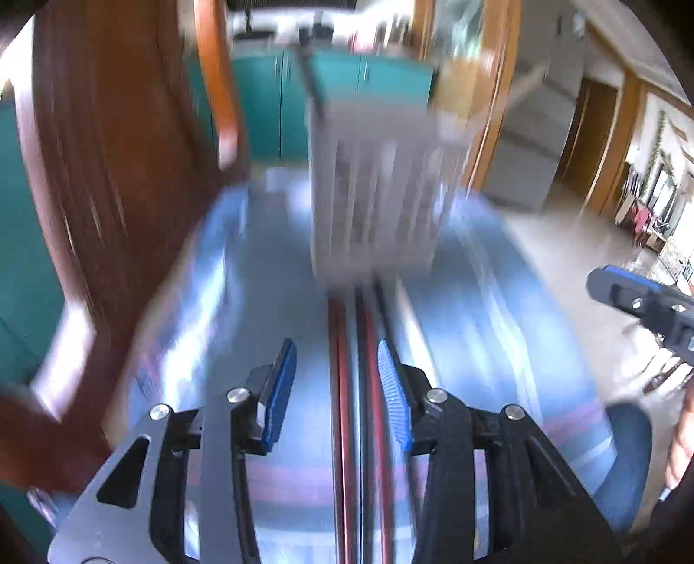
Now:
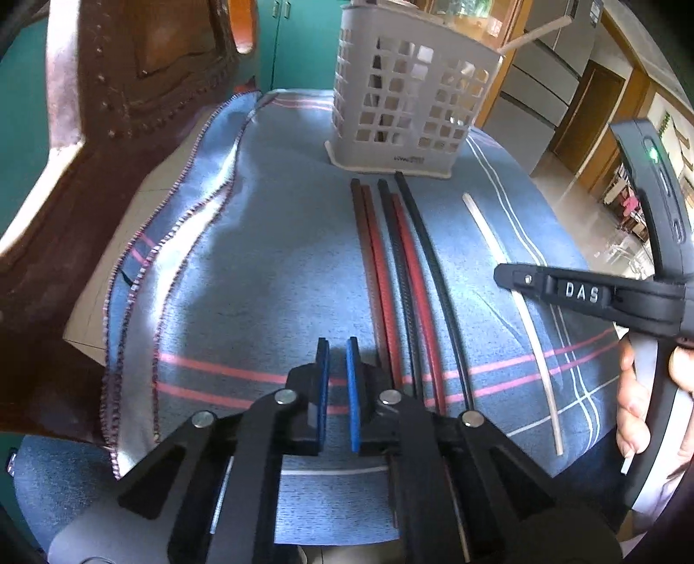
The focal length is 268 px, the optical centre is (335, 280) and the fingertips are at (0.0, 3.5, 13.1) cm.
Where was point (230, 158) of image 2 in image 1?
[221, 279]
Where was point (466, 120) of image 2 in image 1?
[444, 202]
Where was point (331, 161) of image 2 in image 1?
[312, 269]
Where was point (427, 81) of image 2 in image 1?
[394, 177]
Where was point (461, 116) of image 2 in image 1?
[437, 201]
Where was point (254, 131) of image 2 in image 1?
[244, 241]
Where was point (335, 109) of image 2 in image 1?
[313, 215]
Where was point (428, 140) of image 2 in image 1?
[404, 234]
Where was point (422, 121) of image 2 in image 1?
[394, 217]
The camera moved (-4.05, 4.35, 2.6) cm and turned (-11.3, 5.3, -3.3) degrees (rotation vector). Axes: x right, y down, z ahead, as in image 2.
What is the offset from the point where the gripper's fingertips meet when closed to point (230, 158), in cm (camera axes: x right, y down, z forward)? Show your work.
In image 1: (221, 279)
Lens distortion: too large to triangulate
Estimated depth ≈ 20.3 cm
Right of the camera ≈ -9.2 cm
Down from the camera ≈ -10.7 cm
From the fingertips = (right, down, depth) - fingertips = (-9.2, -10.7, 20.3) - (0.0, 3.5, 13.1) = (-9.2, -14.2, 7.2) cm
Between the fingers? no
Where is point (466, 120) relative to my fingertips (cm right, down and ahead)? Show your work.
In image 1: (444, 202)
Lens distortion: too large to triangulate
Estimated depth ≈ 20.2 cm
Right of the camera ≈ 12.7 cm
Down from the camera ≈ -15.5 cm
From the fingertips = (right, down, depth) - fingertips = (12.7, -15.5, 20.2) - (0.0, 3.5, 13.1) = (12.7, -19.0, 7.1) cm
Between the fingers? no
